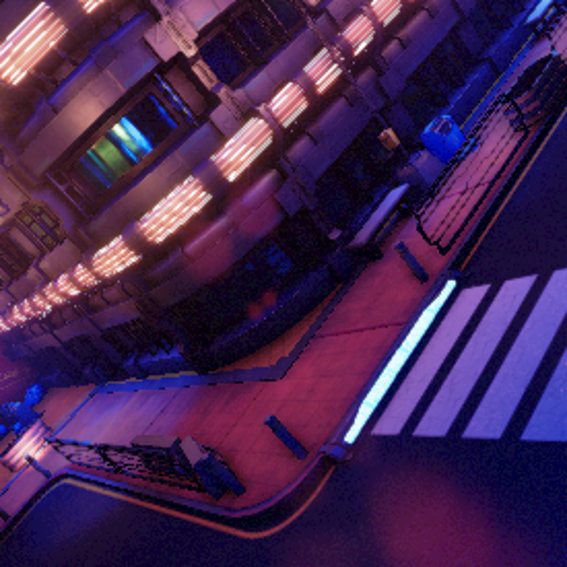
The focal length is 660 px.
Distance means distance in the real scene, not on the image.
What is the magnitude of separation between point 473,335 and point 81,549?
36.2ft

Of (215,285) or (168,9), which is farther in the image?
(215,285)

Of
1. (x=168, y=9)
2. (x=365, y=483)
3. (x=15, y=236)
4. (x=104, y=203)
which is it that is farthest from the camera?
(x=15, y=236)

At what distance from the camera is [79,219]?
59.2 ft

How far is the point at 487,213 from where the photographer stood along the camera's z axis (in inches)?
595

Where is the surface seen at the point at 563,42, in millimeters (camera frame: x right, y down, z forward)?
(8638, -7345, 21189)

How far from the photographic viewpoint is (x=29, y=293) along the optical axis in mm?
24800

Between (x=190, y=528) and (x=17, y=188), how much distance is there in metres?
10.2

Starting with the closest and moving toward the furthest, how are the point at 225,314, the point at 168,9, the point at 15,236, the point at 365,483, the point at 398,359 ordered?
the point at 365,483 < the point at 398,359 < the point at 168,9 < the point at 225,314 < the point at 15,236

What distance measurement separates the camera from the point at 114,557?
1436 cm

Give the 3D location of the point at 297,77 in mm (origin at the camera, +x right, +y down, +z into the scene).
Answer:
(345, -5093, 17054)

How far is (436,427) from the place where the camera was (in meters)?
10.4

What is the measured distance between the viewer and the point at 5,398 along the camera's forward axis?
34575 millimetres

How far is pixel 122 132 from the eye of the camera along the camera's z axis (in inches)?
653

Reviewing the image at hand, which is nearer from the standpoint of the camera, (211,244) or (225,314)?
(211,244)

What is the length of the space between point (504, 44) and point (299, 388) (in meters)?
15.7

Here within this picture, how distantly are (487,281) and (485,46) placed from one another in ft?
44.8

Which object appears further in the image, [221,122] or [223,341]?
[223,341]

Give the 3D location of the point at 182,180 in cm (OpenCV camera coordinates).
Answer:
(-247, -244, 1631)

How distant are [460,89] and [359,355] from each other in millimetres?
12229

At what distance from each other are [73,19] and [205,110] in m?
3.57

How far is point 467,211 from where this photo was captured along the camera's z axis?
1588 cm

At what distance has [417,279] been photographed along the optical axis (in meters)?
14.7
